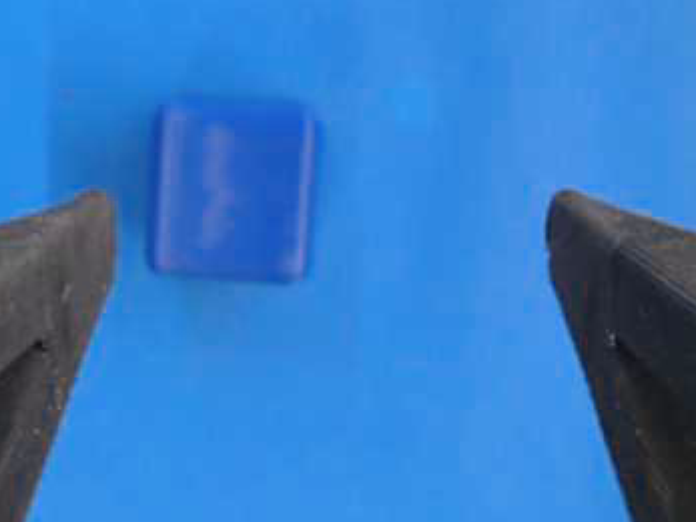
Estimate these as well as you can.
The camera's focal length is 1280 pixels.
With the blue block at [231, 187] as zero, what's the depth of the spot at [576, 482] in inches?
2.3 inches

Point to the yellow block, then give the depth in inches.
I can't see the yellow block here.

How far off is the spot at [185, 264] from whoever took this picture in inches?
11.6 inches

